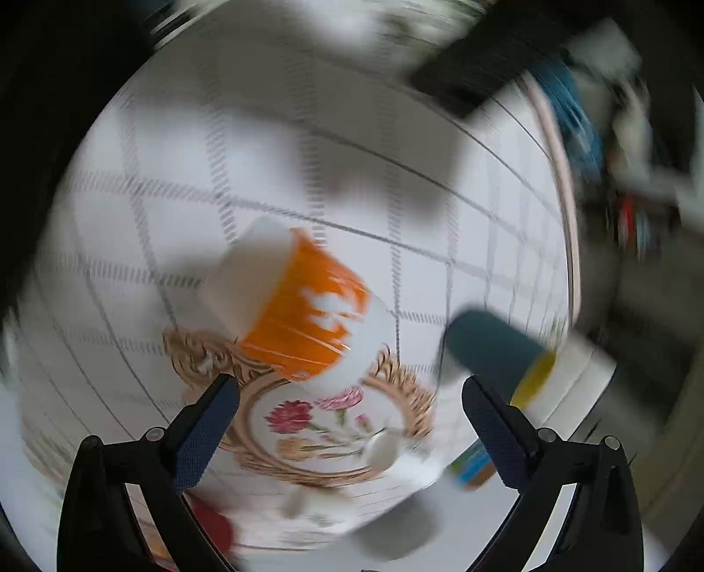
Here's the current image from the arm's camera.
<question>Which lies at a shorter distance from the camera: the surface at (x=298, y=90) or the surface at (x=419, y=97)?</question>
<answer>The closer one is the surface at (x=298, y=90).</answer>
<question>Can you tell how far the surface at (x=247, y=146) is from the camera?</question>
<answer>Depth: 14.7 cm.</answer>
<question>Distance from camera to the surface at (x=486, y=167): does it exceed 9 cm?</question>
<answer>Yes</answer>
<question>is the surface at (x=240, y=436) more distant from the lens than the surface at (x=225, y=123)</question>
<answer>Yes</answer>
